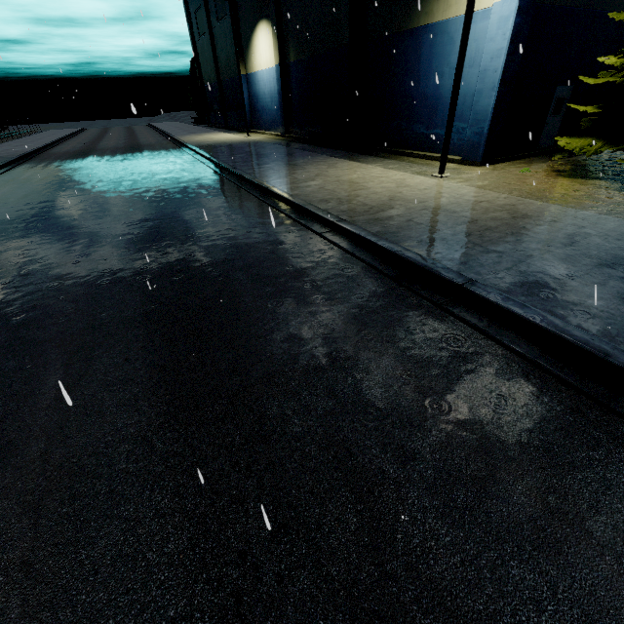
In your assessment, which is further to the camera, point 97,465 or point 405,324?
point 405,324

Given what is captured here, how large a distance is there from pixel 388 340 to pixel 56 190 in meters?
16.3

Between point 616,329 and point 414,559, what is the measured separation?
3.75 meters

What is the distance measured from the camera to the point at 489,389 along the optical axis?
11.4ft

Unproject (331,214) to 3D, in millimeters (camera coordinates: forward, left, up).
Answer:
(8117, -520, 2549)

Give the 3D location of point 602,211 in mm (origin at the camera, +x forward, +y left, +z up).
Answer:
(7891, -7336, 2552)

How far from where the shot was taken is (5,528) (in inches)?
99.4

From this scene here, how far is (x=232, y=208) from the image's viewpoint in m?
10.0

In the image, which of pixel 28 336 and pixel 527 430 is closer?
pixel 527 430

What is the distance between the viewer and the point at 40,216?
10172 millimetres

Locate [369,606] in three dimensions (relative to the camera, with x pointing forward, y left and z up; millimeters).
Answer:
(2041, -373, -1929)

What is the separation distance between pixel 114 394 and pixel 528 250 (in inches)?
278

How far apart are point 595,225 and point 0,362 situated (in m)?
10.9

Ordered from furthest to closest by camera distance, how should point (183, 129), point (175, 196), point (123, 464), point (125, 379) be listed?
point (183, 129) → point (175, 196) → point (125, 379) → point (123, 464)

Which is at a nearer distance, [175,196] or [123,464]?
[123,464]

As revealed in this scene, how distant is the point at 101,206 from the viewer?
10969 millimetres

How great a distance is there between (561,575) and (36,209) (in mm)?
15480

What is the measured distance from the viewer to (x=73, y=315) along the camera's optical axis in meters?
5.14

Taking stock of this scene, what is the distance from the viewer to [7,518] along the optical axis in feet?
8.50

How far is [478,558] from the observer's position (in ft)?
7.31

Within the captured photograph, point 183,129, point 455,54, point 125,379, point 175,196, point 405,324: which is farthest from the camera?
point 183,129

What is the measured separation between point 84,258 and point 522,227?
9785 mm

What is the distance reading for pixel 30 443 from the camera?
10.4 feet
